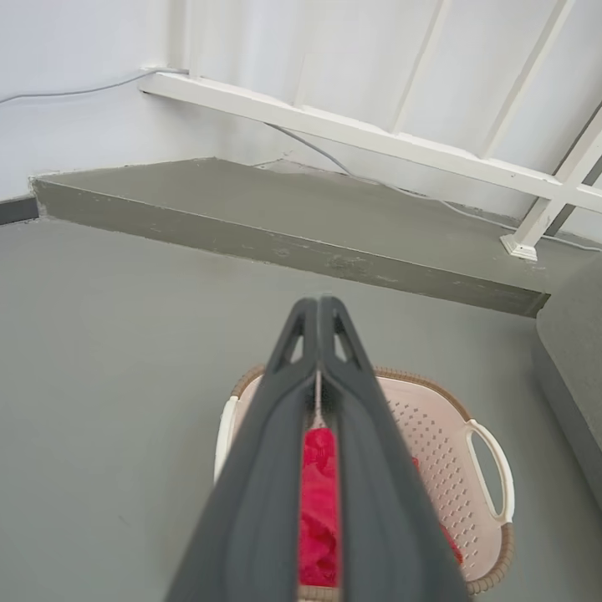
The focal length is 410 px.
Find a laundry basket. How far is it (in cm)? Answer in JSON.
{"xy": [436, 425], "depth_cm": 49.0}
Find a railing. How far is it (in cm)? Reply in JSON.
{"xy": [559, 189], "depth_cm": 82.6}
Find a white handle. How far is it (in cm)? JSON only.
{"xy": [503, 517], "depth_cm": 37.8}
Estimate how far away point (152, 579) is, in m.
0.387
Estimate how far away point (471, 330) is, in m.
0.792
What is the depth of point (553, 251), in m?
0.992
